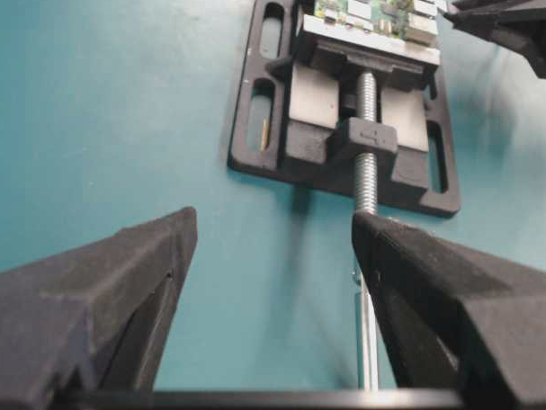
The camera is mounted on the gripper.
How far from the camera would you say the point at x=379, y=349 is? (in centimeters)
From where the picture was taken, the point at x=379, y=349 is about 33.4 cm away.

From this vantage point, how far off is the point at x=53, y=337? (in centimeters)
The estimated depth of the point at x=53, y=337 from the camera is 9.1 cm.

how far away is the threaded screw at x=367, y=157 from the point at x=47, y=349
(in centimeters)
The real-world distance between the point at x=47, y=349 and the threaded screw at x=367, y=157 is approximately 28.4 cm.

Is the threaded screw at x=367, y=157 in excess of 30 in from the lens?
No

